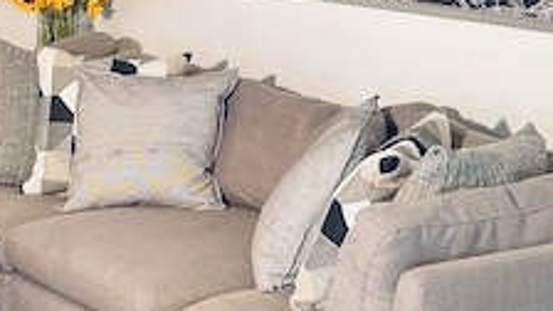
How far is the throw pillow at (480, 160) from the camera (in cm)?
328.5
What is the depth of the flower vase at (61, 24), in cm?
564.5
